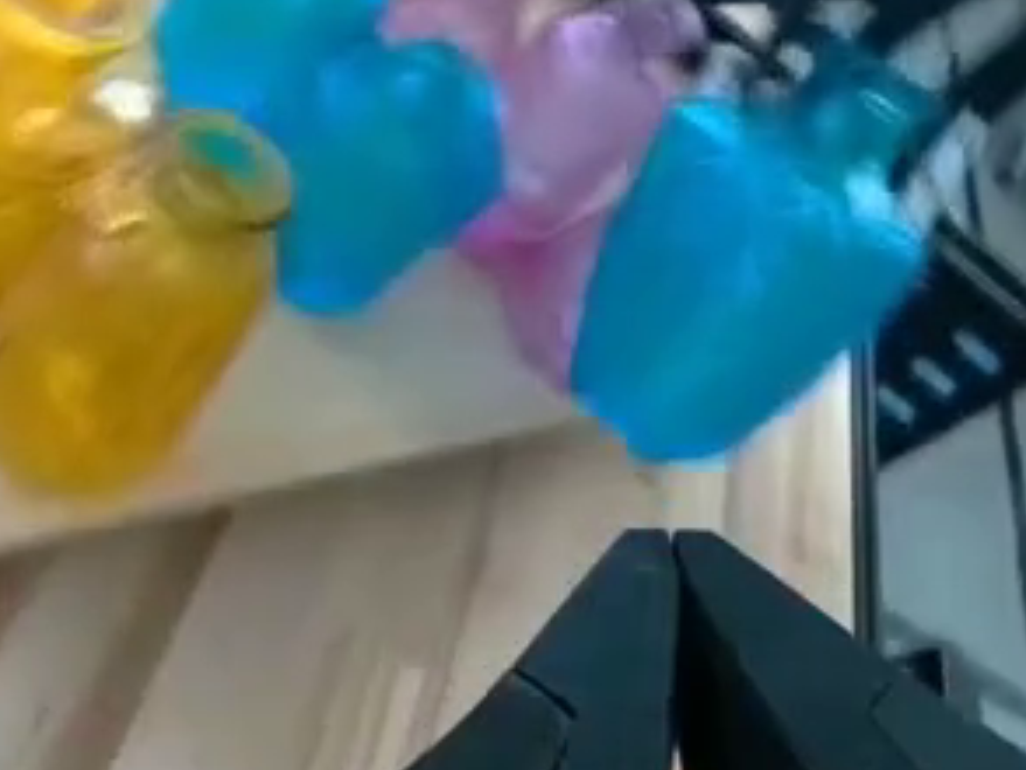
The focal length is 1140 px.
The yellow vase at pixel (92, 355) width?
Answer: approximately 53 mm
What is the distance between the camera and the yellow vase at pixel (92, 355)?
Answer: approximately 278 mm
